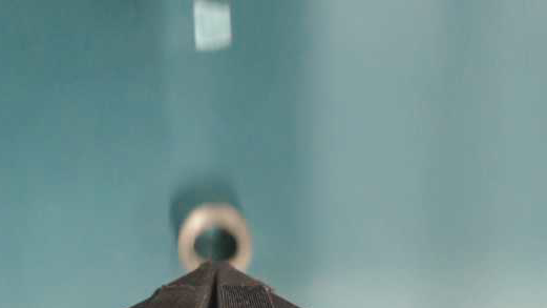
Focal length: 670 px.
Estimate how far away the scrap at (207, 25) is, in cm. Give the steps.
Actual size ≈ 1.2 cm
Opposite edges: (193, 25), (231, 25)
Size in pixels = 231 - 193 = 38 px
Distance = focal length × actual size / size in pixels = 670 × 1.2 / 38 = 21.2 cm
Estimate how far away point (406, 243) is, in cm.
22.2
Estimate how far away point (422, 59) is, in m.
0.213
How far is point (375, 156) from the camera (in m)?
0.217
